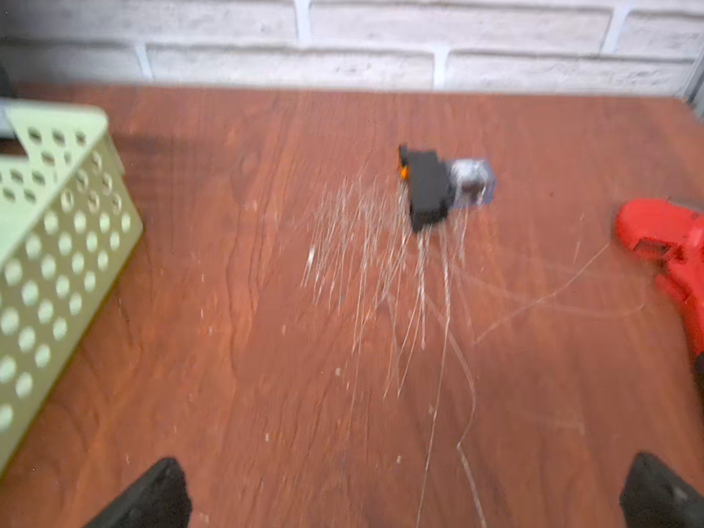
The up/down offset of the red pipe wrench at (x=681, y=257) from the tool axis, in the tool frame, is 5.6 cm down.
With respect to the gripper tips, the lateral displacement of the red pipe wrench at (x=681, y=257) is 17.5 cm right.
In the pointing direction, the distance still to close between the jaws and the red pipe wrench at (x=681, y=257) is 19.2 cm.
